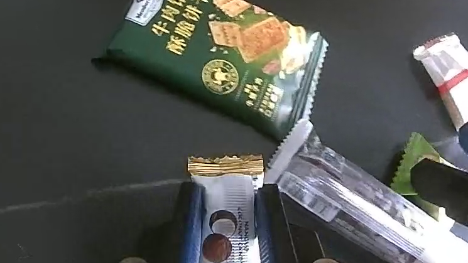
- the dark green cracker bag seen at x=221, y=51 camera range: 15.2 centimeters
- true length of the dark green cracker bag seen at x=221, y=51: 8.5 centimeters
